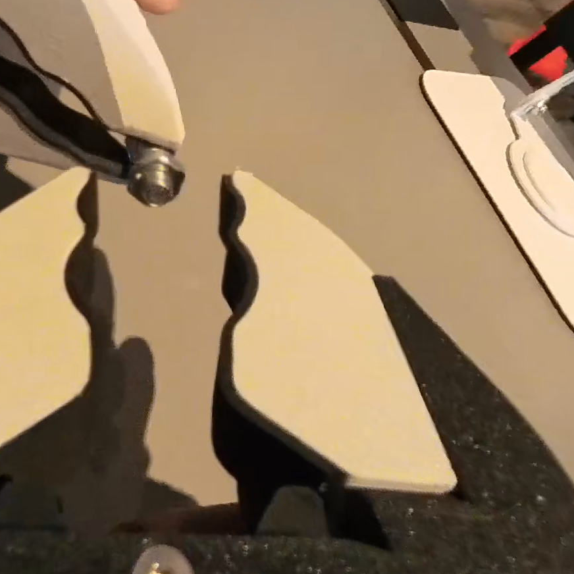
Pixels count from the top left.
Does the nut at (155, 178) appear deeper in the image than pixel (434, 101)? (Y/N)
N
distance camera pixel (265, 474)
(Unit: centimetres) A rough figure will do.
It's 8 cm away.
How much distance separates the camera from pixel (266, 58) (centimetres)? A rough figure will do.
Depth: 31 cm.
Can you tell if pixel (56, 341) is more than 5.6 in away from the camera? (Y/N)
N
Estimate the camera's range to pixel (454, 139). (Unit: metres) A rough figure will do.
About 0.42 m.
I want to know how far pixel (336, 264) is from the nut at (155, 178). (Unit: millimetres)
approx 53 mm
